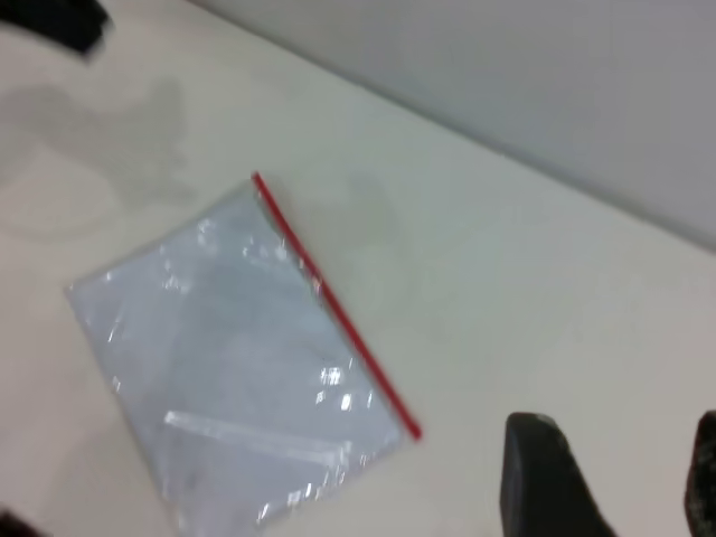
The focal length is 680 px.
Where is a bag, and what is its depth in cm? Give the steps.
Pixel: (236, 348)
Edges: (157, 240), (309, 497)
Size in pixels = √((309 - 157)² + (497 - 240)²) = 299 px
Actual size ≈ 30.7 cm
Distance = focal length × actual size / size in pixels = 680 × 30.7 / 299 = 69.8 cm
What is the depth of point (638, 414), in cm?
64.5
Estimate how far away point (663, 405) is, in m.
0.648
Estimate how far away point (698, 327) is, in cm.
67.7
